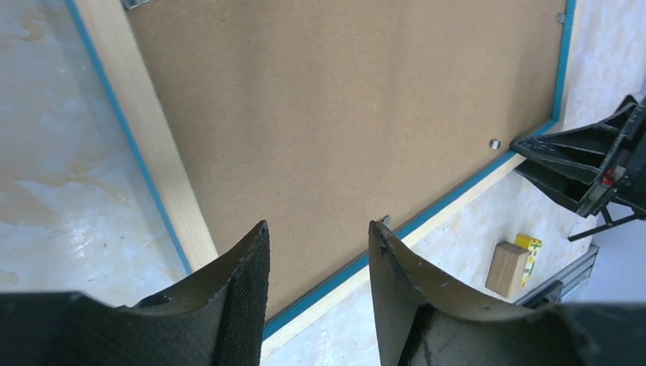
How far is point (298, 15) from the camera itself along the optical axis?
0.638ft

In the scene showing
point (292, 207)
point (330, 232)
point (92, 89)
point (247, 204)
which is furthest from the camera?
point (330, 232)

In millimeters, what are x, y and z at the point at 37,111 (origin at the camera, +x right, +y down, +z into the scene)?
(-111, -28, 141)

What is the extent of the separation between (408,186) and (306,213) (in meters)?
0.101

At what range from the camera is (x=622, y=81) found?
1.944ft

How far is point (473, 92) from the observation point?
31.7 centimetres

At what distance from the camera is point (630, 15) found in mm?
529

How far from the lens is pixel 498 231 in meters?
0.449

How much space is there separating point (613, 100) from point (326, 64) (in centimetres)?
60.2

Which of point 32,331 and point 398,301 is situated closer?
point 32,331

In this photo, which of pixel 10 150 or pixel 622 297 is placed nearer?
pixel 10 150

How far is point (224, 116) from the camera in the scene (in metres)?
0.187

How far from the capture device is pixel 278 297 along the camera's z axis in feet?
0.804

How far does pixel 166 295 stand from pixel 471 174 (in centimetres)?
33.3

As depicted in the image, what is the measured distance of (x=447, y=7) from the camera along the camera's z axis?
264 millimetres

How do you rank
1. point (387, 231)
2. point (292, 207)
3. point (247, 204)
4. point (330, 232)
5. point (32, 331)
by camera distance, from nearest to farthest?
point (32, 331)
point (387, 231)
point (247, 204)
point (292, 207)
point (330, 232)

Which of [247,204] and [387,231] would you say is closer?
[387,231]

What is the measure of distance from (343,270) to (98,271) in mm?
161

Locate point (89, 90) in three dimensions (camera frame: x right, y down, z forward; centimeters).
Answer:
(-9.6, -3.8, 15.0)

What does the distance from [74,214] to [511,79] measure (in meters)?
0.364

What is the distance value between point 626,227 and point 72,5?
3.204 ft

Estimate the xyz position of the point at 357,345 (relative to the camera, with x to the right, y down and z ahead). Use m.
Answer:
(0.031, 0.144, 0.327)

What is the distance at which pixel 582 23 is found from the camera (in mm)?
435
